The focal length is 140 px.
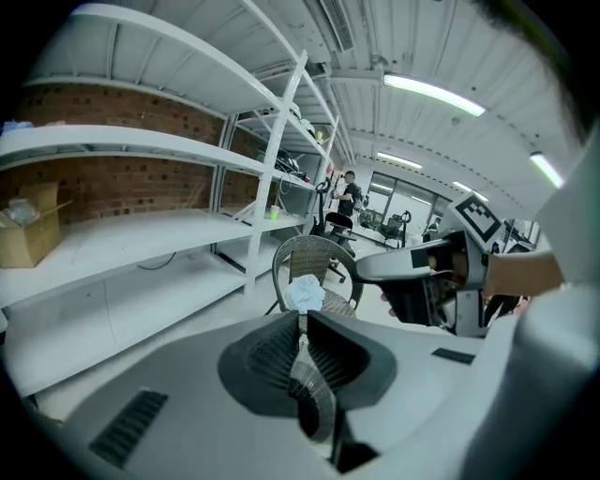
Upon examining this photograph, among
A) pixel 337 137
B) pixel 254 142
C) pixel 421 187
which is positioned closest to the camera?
pixel 254 142

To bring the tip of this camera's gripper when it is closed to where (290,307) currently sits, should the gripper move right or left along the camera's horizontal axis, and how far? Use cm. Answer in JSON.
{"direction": "left", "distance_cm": 5.5}

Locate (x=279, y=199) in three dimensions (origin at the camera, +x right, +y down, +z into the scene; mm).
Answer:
(-297, -610, 2008)

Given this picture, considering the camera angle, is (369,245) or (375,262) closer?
(375,262)

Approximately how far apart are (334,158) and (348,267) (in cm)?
400.5

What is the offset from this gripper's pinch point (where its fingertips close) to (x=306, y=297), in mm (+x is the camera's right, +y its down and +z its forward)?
(21, 232, 574)

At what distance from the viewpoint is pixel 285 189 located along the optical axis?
6.475 feet

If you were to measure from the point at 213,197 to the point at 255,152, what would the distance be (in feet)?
2.383

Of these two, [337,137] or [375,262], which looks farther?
[337,137]

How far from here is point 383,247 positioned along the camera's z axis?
4.615 meters

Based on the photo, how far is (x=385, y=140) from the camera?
2.698 m

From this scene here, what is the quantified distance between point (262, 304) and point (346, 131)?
354.8 cm

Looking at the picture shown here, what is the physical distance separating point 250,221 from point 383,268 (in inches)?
43.74

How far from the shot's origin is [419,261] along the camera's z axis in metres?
0.118

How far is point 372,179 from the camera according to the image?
4.733 meters

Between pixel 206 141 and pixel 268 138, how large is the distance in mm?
692

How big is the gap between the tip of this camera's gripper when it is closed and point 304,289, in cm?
68.6

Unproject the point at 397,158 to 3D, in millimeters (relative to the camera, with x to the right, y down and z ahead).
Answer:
(2524, -2147, 2975)

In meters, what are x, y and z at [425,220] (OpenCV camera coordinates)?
(4.496, -0.729, 4.115)

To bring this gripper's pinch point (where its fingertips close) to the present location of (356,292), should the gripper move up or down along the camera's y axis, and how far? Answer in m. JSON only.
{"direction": "down", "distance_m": 0.254}

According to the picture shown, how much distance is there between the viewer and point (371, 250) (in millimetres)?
3675

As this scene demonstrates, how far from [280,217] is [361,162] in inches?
195.02

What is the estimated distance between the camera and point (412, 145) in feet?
8.045

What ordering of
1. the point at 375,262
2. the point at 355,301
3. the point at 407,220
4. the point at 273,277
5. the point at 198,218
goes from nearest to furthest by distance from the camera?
the point at 375,262, the point at 273,277, the point at 355,301, the point at 198,218, the point at 407,220

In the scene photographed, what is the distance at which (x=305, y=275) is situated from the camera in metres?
0.879

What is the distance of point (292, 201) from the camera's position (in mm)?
1974
